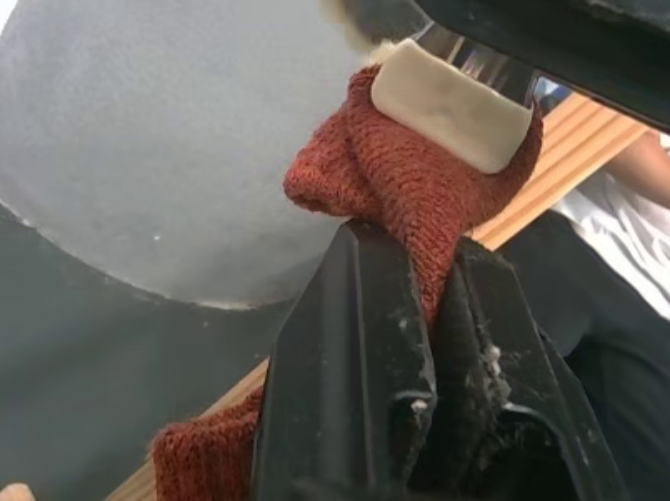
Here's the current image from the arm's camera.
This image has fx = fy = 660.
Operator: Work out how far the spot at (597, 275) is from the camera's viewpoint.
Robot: 94.4 centimeters
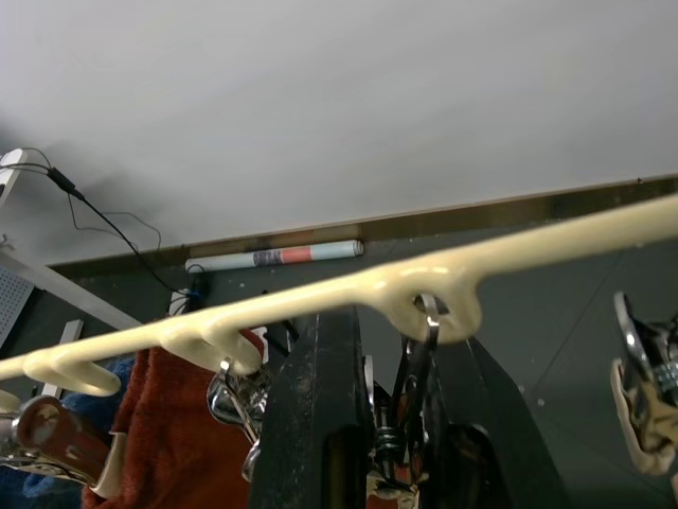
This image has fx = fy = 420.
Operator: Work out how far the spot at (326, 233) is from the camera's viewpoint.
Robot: 114.1 centimeters
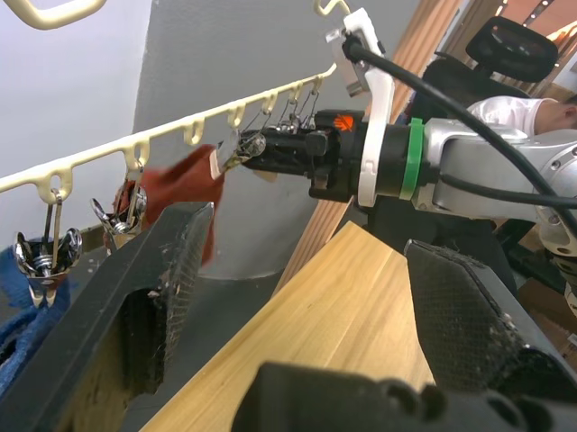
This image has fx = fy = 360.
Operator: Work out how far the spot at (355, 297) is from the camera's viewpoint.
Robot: 51.9 centimeters
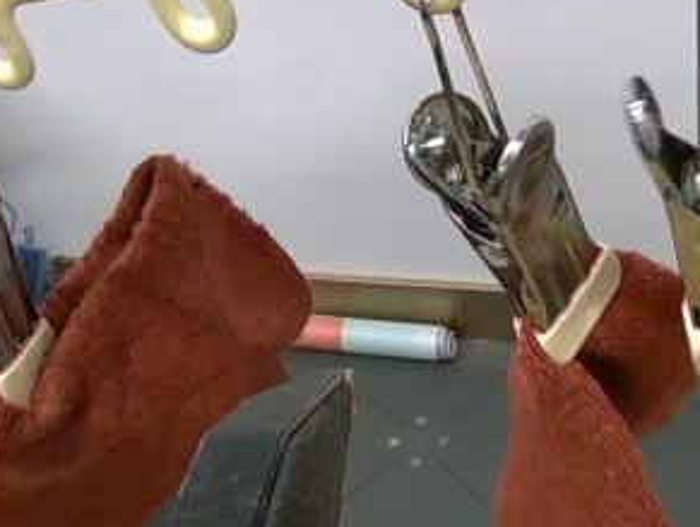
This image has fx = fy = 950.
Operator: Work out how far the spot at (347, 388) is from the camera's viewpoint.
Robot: 9.9 centimeters
